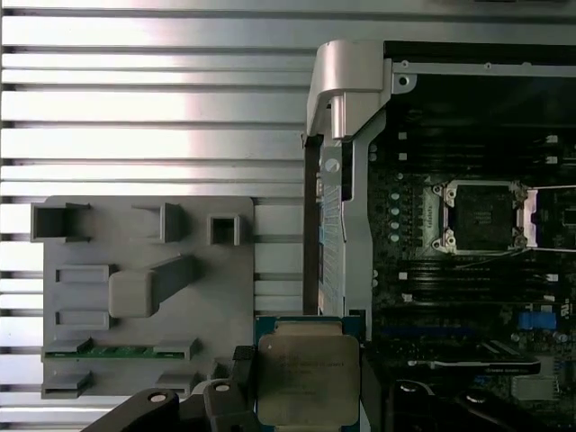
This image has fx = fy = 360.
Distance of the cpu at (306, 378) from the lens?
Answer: Seen from the camera, the cpu at (306, 378) lies at a depth of 14.8 centimeters.
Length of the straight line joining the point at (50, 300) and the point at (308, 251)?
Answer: distance from the point at (50, 300) to the point at (308, 251) is roughly 27.2 centimeters
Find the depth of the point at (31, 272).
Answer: Along the camera's viewing axis, the point at (31, 272) is 37.7 centimeters out.
